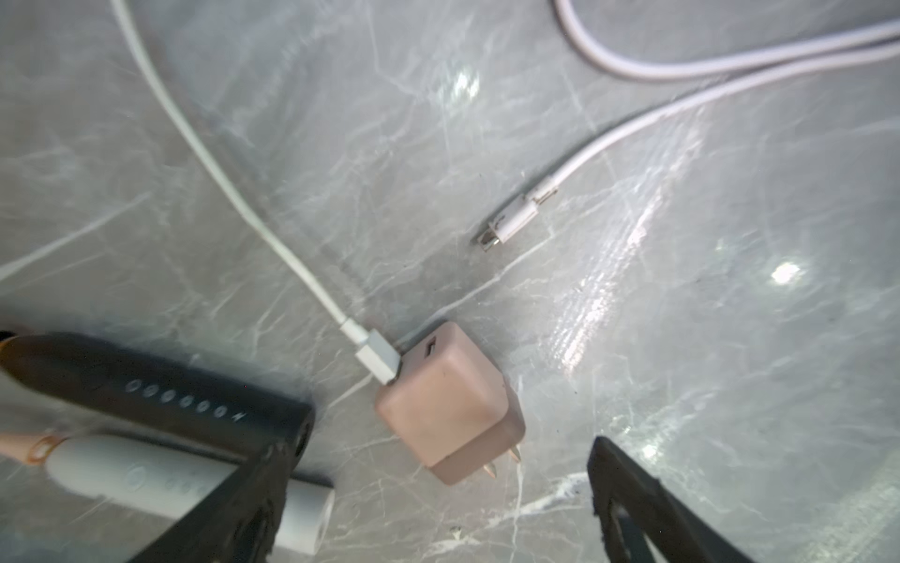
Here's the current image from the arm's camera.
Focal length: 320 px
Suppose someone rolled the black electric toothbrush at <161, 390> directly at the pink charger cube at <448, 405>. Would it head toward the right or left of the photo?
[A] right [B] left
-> [A] right
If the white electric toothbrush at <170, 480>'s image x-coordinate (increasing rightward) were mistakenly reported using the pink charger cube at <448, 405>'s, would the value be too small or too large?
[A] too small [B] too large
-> [B] too large
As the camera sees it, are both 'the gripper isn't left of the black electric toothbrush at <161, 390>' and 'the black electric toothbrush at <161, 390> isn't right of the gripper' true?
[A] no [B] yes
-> [B] yes
